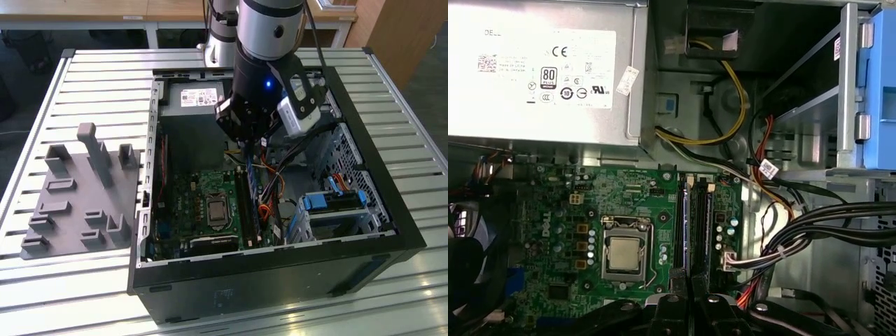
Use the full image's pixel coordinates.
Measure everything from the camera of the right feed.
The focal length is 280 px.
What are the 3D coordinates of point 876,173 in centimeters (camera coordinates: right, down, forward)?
(11.6, 0.1, 15.5)

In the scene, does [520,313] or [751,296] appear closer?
[751,296]

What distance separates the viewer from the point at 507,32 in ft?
0.49

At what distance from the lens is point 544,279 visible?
0.937 feet

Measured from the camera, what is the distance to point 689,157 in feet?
0.94

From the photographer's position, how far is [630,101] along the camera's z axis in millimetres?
148

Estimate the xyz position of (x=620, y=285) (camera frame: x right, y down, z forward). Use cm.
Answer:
(-5.1, 11.7, 28.3)

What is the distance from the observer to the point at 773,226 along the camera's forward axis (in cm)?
30.5

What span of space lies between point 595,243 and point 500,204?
98mm

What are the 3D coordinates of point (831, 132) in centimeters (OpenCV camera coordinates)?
(15.9, -3.8, 27.3)

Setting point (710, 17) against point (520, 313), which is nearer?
point (710, 17)

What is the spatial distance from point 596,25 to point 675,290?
14.1cm

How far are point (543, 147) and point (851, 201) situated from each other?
0.26 metres

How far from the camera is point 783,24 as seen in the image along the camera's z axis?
0.17m

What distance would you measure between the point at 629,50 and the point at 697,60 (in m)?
0.13

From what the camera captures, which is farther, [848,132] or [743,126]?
[743,126]

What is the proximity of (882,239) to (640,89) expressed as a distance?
0.18 metres

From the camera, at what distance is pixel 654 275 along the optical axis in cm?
28.5

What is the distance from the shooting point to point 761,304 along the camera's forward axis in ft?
0.34

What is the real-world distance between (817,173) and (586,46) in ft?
0.50

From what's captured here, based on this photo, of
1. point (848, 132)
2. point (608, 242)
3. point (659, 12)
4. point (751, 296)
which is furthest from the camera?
point (608, 242)

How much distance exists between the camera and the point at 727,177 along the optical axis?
0.29 meters

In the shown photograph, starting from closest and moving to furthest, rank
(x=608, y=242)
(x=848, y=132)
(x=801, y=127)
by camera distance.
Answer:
1. (x=848, y=132)
2. (x=801, y=127)
3. (x=608, y=242)
